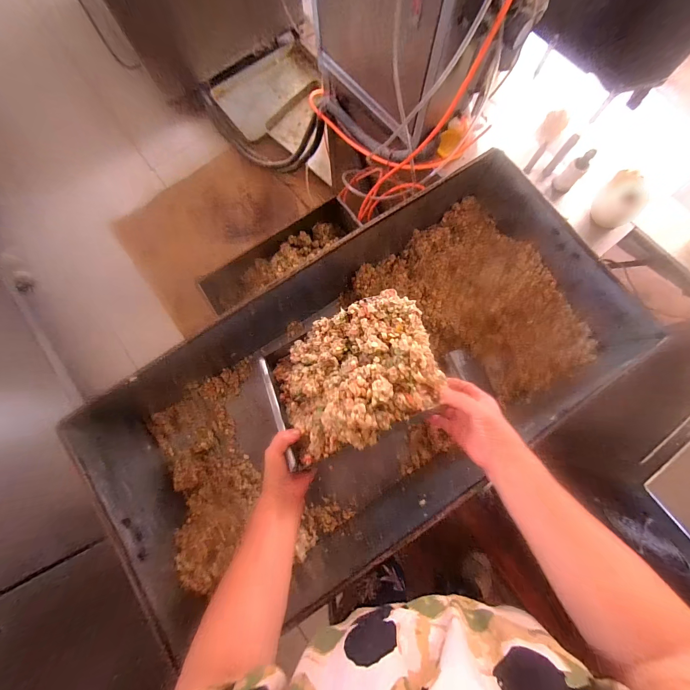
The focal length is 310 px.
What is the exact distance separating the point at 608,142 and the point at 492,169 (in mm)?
1618

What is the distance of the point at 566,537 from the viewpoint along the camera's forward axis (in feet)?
1.091

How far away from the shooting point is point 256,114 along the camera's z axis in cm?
174.3

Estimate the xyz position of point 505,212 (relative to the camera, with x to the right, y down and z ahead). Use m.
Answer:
(0.327, -0.272, 0.625)

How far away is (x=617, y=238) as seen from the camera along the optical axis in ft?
2.511

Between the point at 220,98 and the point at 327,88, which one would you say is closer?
the point at 327,88

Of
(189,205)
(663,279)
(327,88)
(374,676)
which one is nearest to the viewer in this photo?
(374,676)

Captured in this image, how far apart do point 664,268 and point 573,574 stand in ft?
2.778

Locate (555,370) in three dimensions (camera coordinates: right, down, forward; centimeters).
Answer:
(42.6, 5.2, 61.9)

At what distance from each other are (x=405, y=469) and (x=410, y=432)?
0.251ft

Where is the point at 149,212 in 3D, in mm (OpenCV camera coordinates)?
(-994, -672, 1555)

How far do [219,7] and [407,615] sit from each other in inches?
101.38

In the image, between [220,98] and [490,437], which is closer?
[490,437]

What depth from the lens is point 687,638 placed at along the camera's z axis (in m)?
0.261

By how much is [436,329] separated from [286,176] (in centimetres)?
154.3

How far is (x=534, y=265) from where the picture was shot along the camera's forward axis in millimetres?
611

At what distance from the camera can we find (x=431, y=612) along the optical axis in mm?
305

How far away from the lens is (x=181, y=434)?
67.2 centimetres

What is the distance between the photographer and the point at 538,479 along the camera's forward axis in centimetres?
36.1

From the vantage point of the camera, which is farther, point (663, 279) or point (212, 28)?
point (212, 28)

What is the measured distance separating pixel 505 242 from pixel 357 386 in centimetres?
46.9

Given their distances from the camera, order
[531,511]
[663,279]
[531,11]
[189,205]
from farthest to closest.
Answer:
[189,205] > [663,279] > [531,11] > [531,511]

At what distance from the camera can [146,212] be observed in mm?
1551
